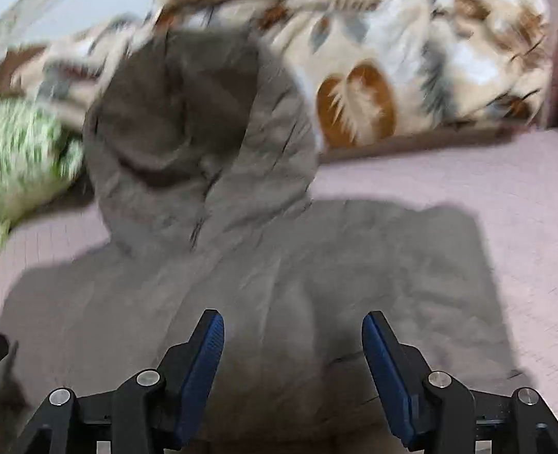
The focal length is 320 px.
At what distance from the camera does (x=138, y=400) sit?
6.4 centimetres

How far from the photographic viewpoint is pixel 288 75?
0.993ft

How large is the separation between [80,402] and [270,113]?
1.013 ft

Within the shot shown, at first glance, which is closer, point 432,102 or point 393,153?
point 432,102

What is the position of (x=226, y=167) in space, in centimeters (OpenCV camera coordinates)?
(-6.5, -7.3, 38.2)

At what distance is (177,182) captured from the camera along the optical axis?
40.2 centimetres

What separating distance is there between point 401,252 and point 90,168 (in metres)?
0.376

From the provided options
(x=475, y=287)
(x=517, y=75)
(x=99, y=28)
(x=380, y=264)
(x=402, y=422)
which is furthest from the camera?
(x=99, y=28)

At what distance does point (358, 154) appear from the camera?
432 mm

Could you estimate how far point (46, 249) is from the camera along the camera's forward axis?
0.457 metres

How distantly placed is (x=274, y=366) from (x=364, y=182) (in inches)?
11.50

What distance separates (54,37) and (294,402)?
0.968 metres

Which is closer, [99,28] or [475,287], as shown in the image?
[475,287]

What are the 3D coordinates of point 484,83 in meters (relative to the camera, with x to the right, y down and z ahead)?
(0.286, -0.205, 0.344)

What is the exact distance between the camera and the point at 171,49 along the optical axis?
26.2cm

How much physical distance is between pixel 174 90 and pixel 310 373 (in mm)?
294

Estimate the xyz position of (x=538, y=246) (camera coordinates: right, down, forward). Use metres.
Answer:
(0.261, 0.018, 0.241)

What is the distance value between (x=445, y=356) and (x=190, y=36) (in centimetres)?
33.1

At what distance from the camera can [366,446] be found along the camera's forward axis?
0.436 feet

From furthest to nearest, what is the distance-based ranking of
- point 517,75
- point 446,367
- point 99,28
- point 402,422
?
point 99,28
point 517,75
point 446,367
point 402,422

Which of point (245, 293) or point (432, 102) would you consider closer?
point (245, 293)

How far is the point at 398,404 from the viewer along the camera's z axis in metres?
0.069

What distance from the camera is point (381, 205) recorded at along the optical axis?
294mm
